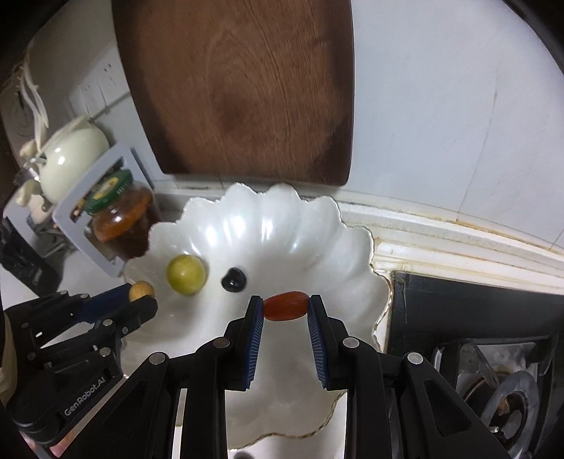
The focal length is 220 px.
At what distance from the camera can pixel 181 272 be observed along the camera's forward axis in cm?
22.7

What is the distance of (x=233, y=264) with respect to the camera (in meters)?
0.274

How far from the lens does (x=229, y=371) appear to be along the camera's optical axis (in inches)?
2.52

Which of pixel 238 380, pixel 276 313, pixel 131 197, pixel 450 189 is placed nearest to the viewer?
pixel 238 380

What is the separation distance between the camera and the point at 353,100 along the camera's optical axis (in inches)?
5.69

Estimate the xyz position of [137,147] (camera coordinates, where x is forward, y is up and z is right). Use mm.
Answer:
(295, 170, -264)

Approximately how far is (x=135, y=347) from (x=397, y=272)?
313 mm

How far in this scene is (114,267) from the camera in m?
0.278

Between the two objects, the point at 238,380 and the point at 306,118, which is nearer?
the point at 238,380

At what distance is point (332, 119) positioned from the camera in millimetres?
161

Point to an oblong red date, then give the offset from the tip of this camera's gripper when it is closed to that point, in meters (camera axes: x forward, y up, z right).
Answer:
(286, 305), offset (-0.011, 0.001, 0.000)

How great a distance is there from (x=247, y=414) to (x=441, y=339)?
0.214 metres

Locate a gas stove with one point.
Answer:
[494,371]

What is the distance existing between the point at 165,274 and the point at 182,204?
15.6cm

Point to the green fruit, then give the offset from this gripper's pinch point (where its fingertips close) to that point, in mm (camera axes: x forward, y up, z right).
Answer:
[186,270], offset (100, 4, -114)

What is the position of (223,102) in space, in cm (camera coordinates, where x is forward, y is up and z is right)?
(17.6, 13.8, -6.0)

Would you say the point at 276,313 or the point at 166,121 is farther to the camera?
the point at 166,121

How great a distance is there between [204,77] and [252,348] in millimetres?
227

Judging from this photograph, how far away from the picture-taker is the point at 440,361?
0.491 ft

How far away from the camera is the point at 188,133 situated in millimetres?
217
